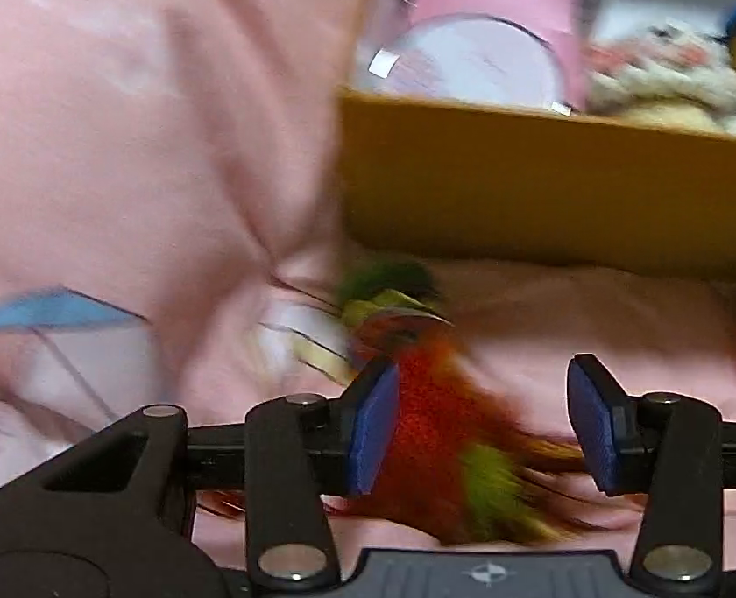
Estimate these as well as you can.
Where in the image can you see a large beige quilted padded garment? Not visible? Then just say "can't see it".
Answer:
can't see it
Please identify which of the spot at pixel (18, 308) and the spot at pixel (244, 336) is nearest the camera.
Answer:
spot at pixel (18, 308)
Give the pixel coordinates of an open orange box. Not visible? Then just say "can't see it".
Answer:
(660, 193)
